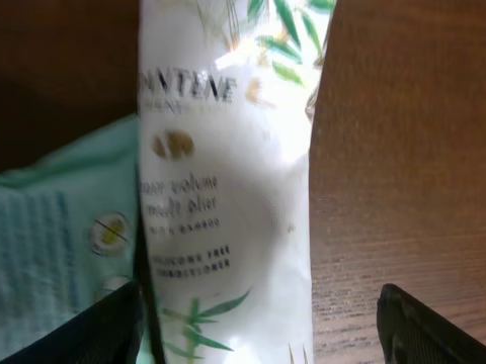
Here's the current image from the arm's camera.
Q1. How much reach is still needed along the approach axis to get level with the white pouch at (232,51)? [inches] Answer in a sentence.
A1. The fingertips would draw even with the white pouch at (232,51) after a forward move of 0.8 inches.

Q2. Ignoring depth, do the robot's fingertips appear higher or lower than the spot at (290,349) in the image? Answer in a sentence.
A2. In the image, the robot's fingertips appear higher than the spot at (290,349).

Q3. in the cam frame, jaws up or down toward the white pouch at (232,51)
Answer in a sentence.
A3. The gripper, to aim squarely at the white pouch at (232,51), must move in the image up.

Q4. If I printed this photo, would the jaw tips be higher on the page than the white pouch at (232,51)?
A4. No.

